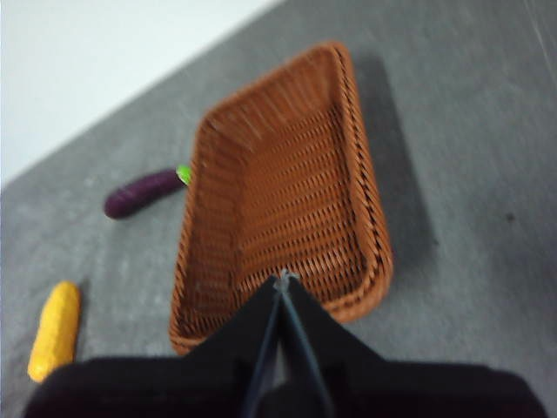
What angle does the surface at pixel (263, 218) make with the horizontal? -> 3°
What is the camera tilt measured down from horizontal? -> 44°
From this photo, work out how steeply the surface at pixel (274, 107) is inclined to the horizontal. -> 78°
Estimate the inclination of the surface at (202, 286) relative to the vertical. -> 20°
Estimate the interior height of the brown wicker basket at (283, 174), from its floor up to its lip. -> 2.1 inches
